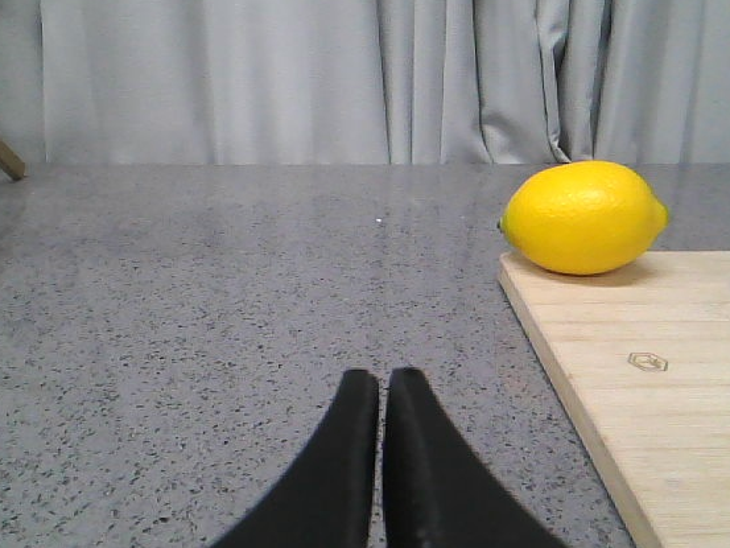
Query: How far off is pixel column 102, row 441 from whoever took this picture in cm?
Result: 28.1
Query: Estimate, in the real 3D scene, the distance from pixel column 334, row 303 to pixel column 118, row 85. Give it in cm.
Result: 43.9
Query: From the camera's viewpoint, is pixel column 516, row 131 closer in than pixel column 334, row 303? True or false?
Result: False.
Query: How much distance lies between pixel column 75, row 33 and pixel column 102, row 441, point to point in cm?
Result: 53.4
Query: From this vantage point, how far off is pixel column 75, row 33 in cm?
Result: 66.9
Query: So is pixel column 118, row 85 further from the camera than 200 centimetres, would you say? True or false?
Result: False.
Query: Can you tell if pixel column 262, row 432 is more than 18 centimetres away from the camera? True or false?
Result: True.
